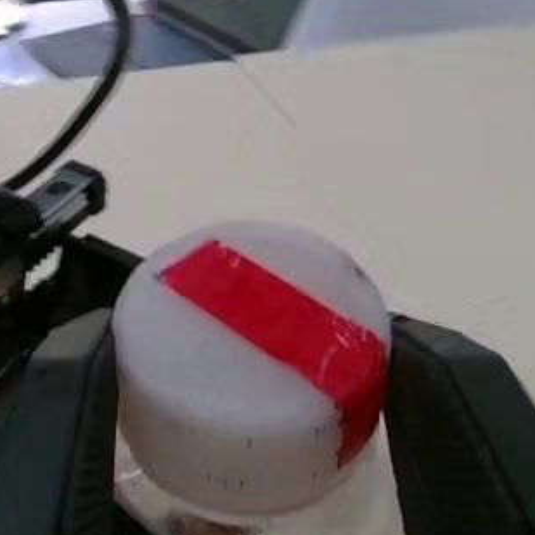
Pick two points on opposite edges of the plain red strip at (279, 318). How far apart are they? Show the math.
Physical size ≈ 3.6 cm
Opposite edges: (206, 243), (377, 420)
Size in the image = √((377 − 206)² + (420 − 243)²) = 246 px
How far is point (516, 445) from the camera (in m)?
0.07
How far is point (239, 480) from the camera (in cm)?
8.7
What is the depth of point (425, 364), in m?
0.08
